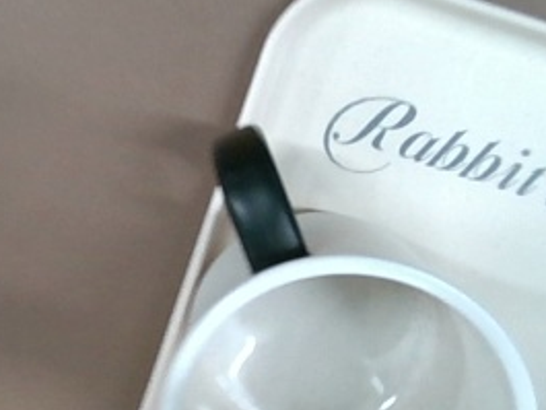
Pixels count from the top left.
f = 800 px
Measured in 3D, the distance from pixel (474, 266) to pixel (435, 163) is 1.5 inches.
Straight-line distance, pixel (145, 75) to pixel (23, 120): 1.8 inches.
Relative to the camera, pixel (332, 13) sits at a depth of 10.4 inches.
